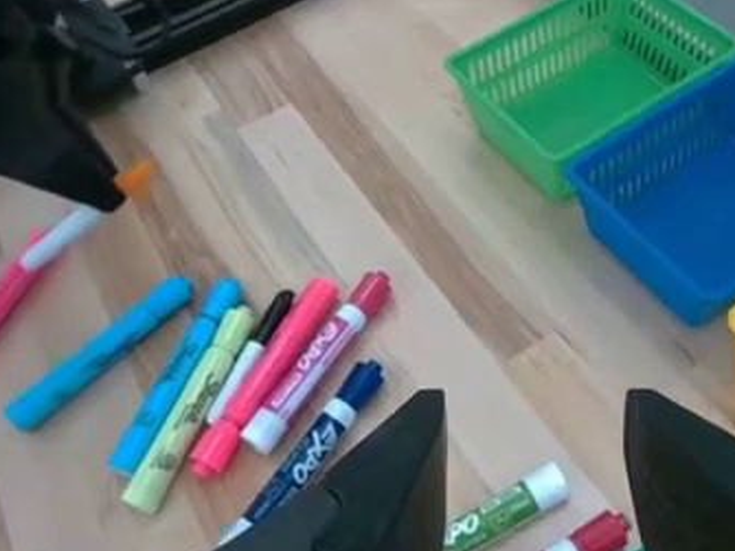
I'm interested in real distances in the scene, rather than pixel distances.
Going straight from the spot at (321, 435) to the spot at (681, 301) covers 19.9 cm.
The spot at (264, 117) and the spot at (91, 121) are 13.7 cm apart.
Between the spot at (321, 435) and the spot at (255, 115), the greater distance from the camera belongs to the spot at (255, 115).
